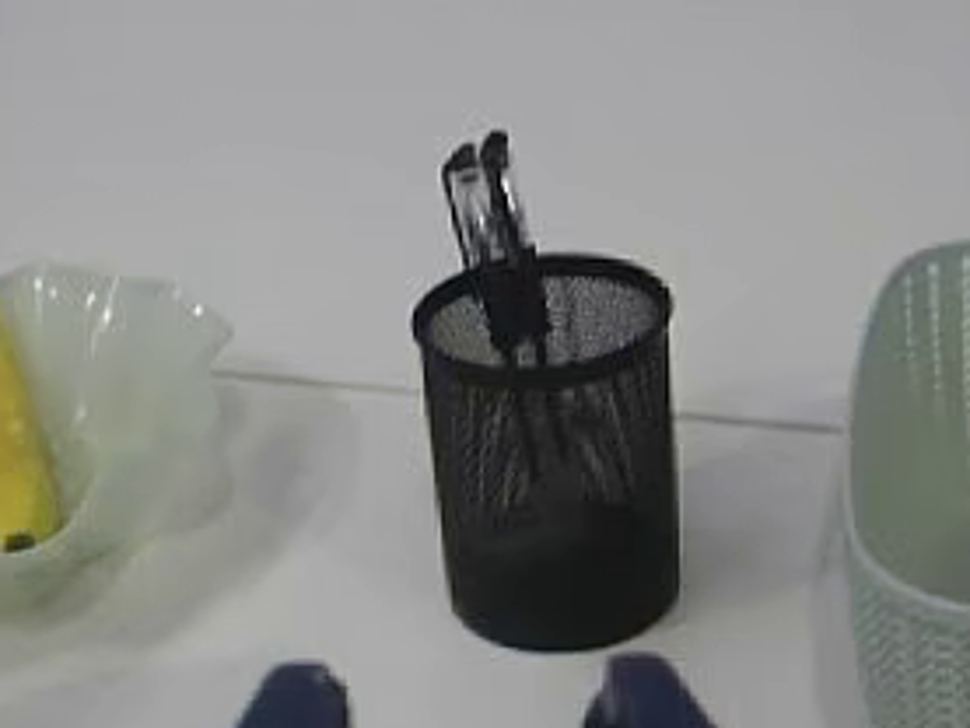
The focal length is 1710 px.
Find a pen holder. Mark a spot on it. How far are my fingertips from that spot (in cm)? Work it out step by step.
Where the fingertips would meet: pixel (451, 709), depth ≈ 12.1 cm
Pen holder: pixel (551, 449), depth ≈ 51.8 cm
Forward = object depth − fingertip depth = 51.8 − 12.1 = 39.7 cm
Right of the fingertips ≈ 2.6 cm
Down from the fingertips ≈ 0.5 cm
Distance = √(forward² + right² + down²) = √(39.7² + 2.6² + 0.5²) = 39.8 cm
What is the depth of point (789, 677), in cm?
53.1
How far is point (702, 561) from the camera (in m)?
0.590
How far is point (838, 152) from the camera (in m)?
0.894
